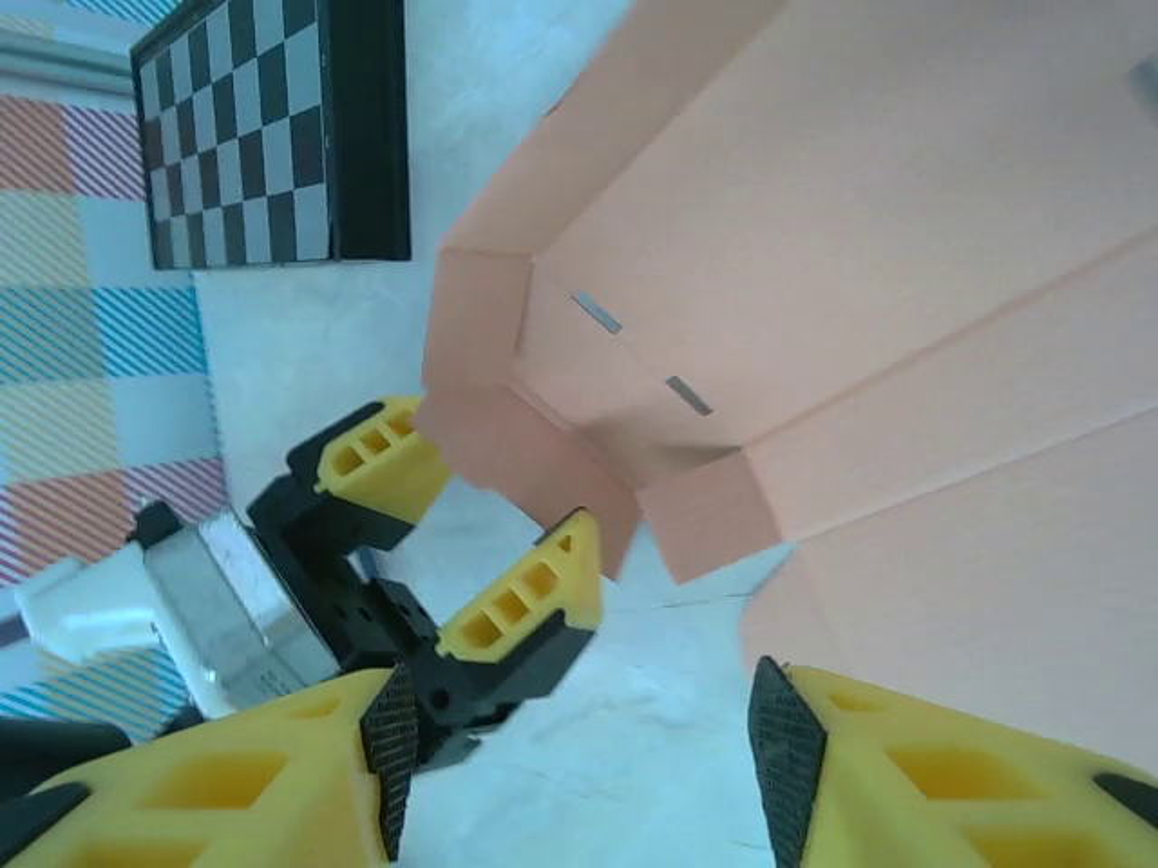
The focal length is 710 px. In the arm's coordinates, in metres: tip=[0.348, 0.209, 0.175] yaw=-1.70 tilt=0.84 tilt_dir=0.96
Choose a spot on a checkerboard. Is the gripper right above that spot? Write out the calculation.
Checkerboard: at (272, 100)
Going straight down, the gripper lands at: (971, 506)
Offset right in the image ≈ -0.366 m
Offset up in the image ≈ 0.199 m
Image right, in the arm's axes = (cos(yaw), sin(yaw)) = (cos(-1.70), sin(-1.70)) = (-0.129, -0.992)
Image up, in the arm's axes = (-sin(yaw), cos(yaw)) = (0.992, -0.129)
Move = offset right × image right + offset up × image up = -0.366 × (-0.129, -0.992) + 0.199 × (0.992, -0.129) = (0.245, 0.337) m
Goal = tip + move = (0.348, 0.209) + (0.245, 0.337) = (0.593, 0.546) m
Distance to move = √(0.245² + 0.337²) = 0.417 m
Lined up (within 0.02 m)? 0.417 ≥ 0.02, so no
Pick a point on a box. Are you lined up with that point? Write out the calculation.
Box: at (806, 281)
Going straight down, the gripper lands at: (971, 506)
Offset right in the image ≈ -0.051 m
Offset up in the image ≈ 0.069 m
Image right, in the arm's axes = (cos(yaw), sin(yaw)) = (cos(-1.70), sin(-1.70)) = (-0.129, -0.992)
Image up, in the arm's axes = (-sin(yaw), cos(yaw)) = (0.992, -0.129)
Move = offset right × image right + offset up × image up = -0.051 × (-0.129, -0.992) + 0.069 × (0.992, -0.129) = (0.075, 0.042) m
Goal = tip + move = (0.348, 0.209) + (0.075, 0.042) = (0.423, 0.251) m
Distance to move = √(0.075² + 0.042²) = 0.086 m
Lined up (within 0.02 m)? 0.086 ≥ 0.02, so no
